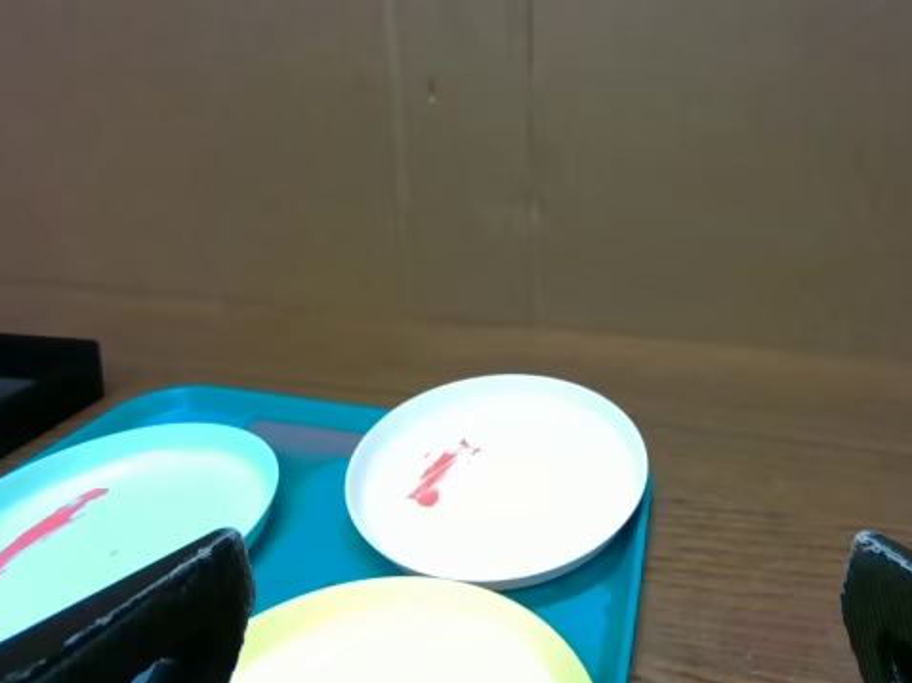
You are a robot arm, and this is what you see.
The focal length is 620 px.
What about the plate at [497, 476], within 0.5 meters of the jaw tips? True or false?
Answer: true
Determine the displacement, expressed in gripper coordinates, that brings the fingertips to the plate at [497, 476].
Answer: left: 0.032 meters, down: 0.176 meters, forward: 0.259 meters
